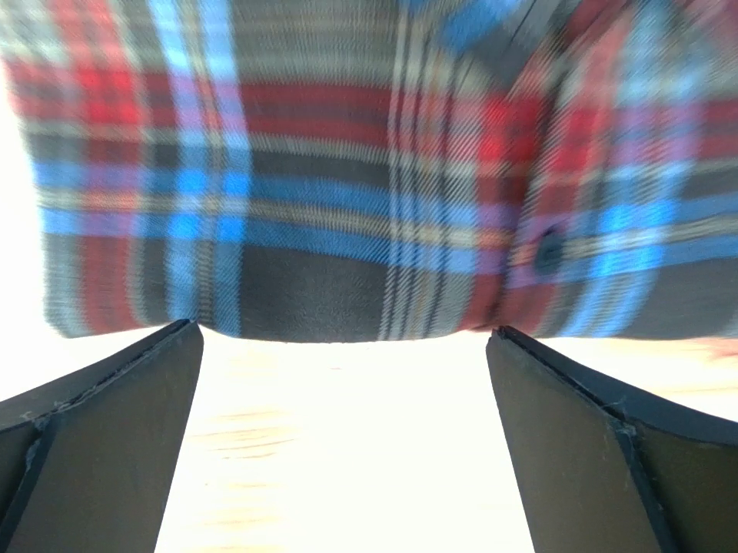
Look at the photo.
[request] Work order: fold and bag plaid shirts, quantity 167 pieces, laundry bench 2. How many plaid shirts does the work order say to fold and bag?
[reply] 167 pieces
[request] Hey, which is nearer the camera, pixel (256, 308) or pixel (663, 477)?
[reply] pixel (663, 477)
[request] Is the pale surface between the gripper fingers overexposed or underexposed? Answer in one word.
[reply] Overexposed
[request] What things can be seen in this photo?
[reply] A plaid cloth garment with a dark button, two dark gripper fingers and a bright, pale surface with some wood-like grain.
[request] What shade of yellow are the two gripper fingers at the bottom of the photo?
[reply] They're not yellow; they're dark grey.
